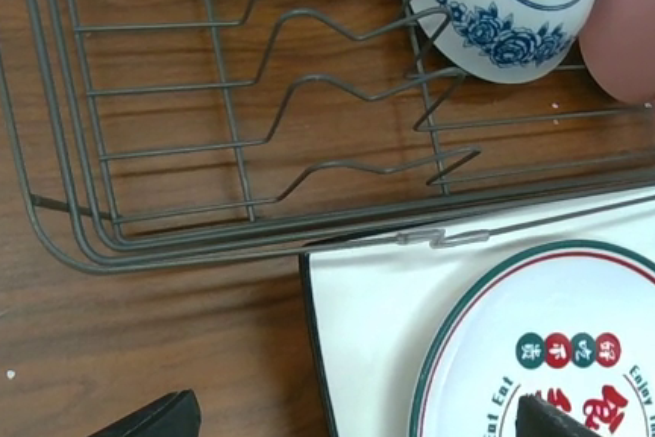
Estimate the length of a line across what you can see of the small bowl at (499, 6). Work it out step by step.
Actual size: about 9.9 cm
Edge pixels: (410, 10), (589, 10)
Apparent size = 589 - 410 = 179 px
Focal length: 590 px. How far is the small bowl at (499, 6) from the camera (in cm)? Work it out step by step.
Distance = focal length * actual size / apparent size = 590 * 9.9 / 179 = 32.6 cm
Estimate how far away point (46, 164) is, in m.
0.28
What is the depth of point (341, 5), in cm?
33.8
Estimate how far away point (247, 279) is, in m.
0.31
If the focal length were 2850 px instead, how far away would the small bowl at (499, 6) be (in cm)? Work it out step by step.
Distance = focal length * actual size / apparent size = 2850 * 9.9 / 179 = 157.6 cm
